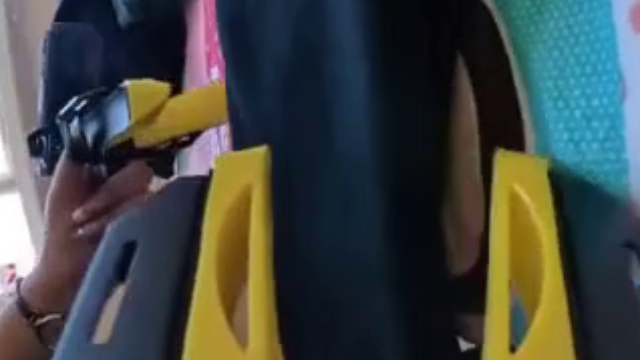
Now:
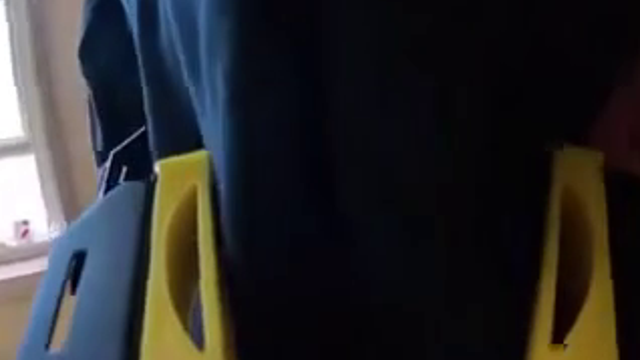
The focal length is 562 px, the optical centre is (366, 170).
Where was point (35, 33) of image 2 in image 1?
[15, 56]
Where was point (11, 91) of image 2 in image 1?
out of view
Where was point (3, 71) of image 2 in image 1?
out of view
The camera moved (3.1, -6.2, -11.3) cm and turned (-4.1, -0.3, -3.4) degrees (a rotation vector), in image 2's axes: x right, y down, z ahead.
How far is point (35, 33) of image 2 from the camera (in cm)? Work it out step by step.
In image 1: (15, 56)
Lens distortion: too large to triangulate
Depth ≈ 140.9 cm
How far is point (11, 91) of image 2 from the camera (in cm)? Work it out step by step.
In image 1: out of view, so can't triangulate
Depth ≈ 150.7 cm
